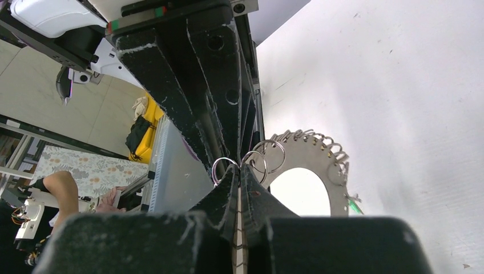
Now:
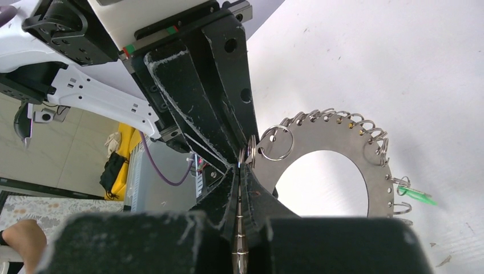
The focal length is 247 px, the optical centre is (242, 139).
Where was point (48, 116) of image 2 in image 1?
[85, 78]
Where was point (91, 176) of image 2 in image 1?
[117, 136]
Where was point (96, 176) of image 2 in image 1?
[122, 137]
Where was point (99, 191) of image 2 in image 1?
[124, 151]
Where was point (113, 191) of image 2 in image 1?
[137, 153]
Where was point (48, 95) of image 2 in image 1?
[91, 63]
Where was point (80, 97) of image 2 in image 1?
[120, 67]
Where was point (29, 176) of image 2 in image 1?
[63, 129]
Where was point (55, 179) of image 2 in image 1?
[85, 135]
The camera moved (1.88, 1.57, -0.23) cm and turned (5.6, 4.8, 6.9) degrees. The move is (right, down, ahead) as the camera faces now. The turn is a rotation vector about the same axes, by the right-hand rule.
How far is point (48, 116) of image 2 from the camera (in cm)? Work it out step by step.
Match in image 1: (85, 78)
Lens distortion: small
Corrected for the turn = (85, 78) rotated by (-5.6, -4.8, -6.9) degrees = (52, 121)
Shift in y = 121 − 116 = 5 px, too small to triangulate
Depth ≈ 78.2 cm
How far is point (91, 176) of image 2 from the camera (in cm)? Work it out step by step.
Match in image 1: (117, 136)
Lens distortion: small
Corrected for the turn = (117, 136) rotated by (-5.6, -4.8, -6.9) degrees = (91, 178)
Shift in y = 178 − 176 = 2 px, too small to triangulate
Depth ≈ 249.7 cm
